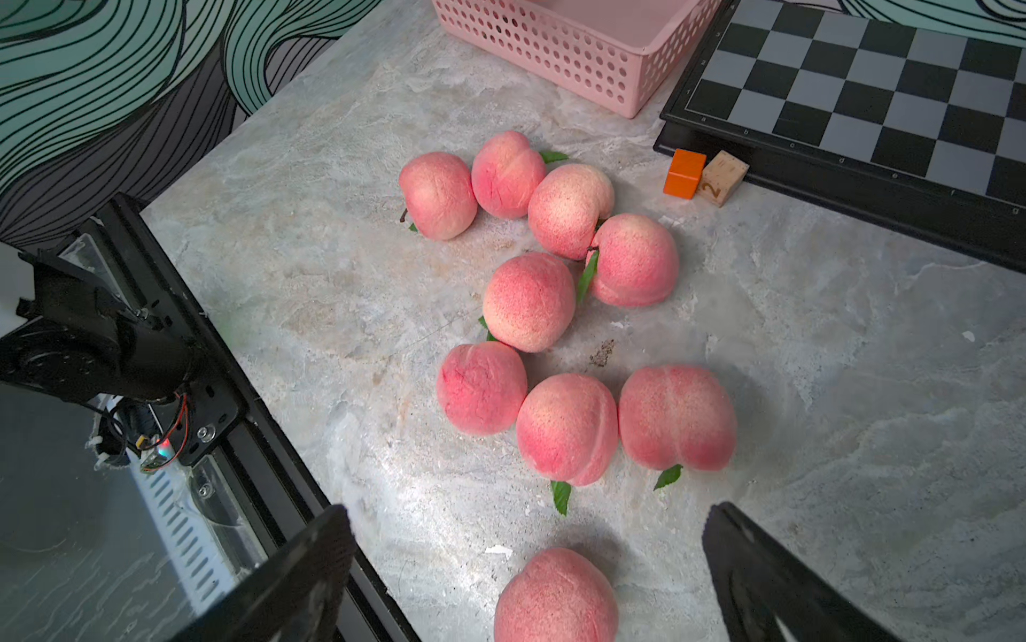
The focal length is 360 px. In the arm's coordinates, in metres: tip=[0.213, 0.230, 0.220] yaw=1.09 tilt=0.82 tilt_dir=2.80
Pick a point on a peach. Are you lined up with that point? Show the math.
Peach: pixel (557, 603)
Going straight down, the gripper lands at: (559, 483)
Offset right in the image ≈ -0.003 m
Offset up in the image ≈ -0.064 m
Image right, in the arm's axes = (cos(yaw), sin(yaw)) = (cos(1.09), sin(1.09)) = (0.462, 0.887)
Image up, in the arm's axes = (-sin(yaw), cos(yaw)) = (-0.887, 0.462)
Move = offset right × image right + offset up × image up = -0.003 × (0.462, 0.887) + (-0.064) × (-0.887, 0.462) = (0.055, -0.032) m
Goal = tip + move = (0.213, 0.230) + (0.055, -0.032) = (0.268, 0.198) m
Distance to move = √(0.055² + (-0.032)²) = 0.064 m
Lined up (within 0.02 m)? 0.064 ≥ 0.02, so no
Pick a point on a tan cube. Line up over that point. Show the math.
Tan cube: pixel (724, 172)
Going straight down, the gripper lands at: (559, 483)
Offset right in the image ≈ 0.157 m
Offset up in the image ≈ 0.248 m
Image right, in the arm's axes = (cos(yaw), sin(yaw)) = (cos(1.09), sin(1.09)) = (0.462, 0.887)
Image up, in the arm's axes = (-sin(yaw), cos(yaw)) = (-0.887, 0.462)
Move = offset right × image right + offset up × image up = 0.157 × (0.462, 0.887) + 0.248 × (-0.887, 0.462) = (-0.147, 0.254) m
Goal = tip + move = (0.213, 0.230) + (-0.147, 0.254) = (0.066, 0.484) m
Distance to move = √((-0.147)² + 0.254²) = 0.293 m
Lined up to begin with (within 0.02 m)? 0.293 ≥ 0.02, so no
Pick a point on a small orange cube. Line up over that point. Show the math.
Small orange cube: pixel (685, 168)
Going straight down, the gripper lands at: (559, 483)
Offset right in the image ≈ 0.124 m
Offset up in the image ≈ 0.257 m
Image right, in the arm's axes = (cos(yaw), sin(yaw)) = (cos(1.09), sin(1.09)) = (0.462, 0.887)
Image up, in the arm's axes = (-sin(yaw), cos(yaw)) = (-0.887, 0.462)
Move = offset right × image right + offset up × image up = 0.124 × (0.462, 0.887) + 0.257 × (-0.887, 0.462) = (-0.171, 0.229) m
Goal = tip + move = (0.213, 0.230) + (-0.171, 0.229) = (0.042, 0.459) m
Distance to move = √((-0.171)² + 0.229²) = 0.286 m
Lined up to begin with (within 0.02 m)? 0.286 ≥ 0.02, so no
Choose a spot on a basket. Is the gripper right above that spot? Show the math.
Basket: pixel (607, 47)
Going straight down, the gripper lands at: (559, 483)
Offset right in the image ≈ 0.057 m
Offset up in the image ≈ 0.365 m
Image right, in the arm's axes = (cos(yaw), sin(yaw)) = (cos(1.09), sin(1.09)) = (0.462, 0.887)
Image up, in the arm's axes = (-sin(yaw), cos(yaw)) = (-0.887, 0.462)
Move = offset right × image right + offset up × image up = 0.057 × (0.462, 0.887) + 0.365 × (-0.887, 0.462) = (-0.297, 0.219) m
Goal = tip + move = (0.213, 0.230) + (-0.297, 0.219) = (-0.084, 0.449) m
Distance to move = √((-0.297)² + 0.219²) = 0.369 m
Lined up (within 0.02 m)? 0.369 ≥ 0.02, so no
